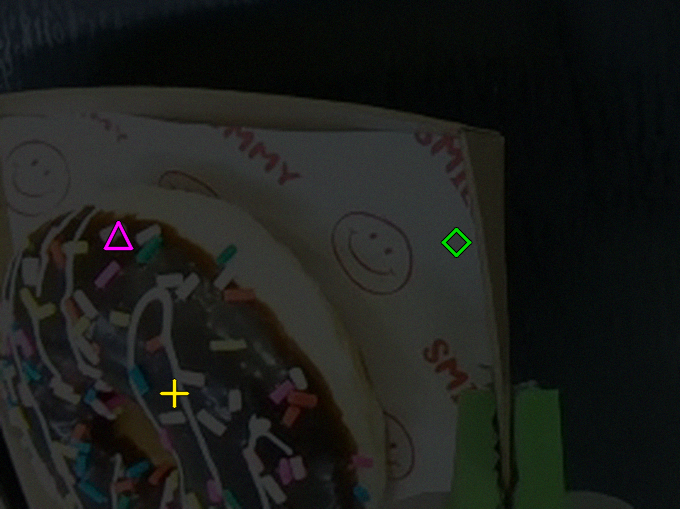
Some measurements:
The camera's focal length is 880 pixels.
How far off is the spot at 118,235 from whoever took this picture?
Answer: 15.6 centimetres.
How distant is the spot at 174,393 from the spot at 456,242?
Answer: 5.7 centimetres.
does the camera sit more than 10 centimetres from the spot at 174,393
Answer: Yes.
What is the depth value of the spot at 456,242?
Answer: 14.6 centimetres.
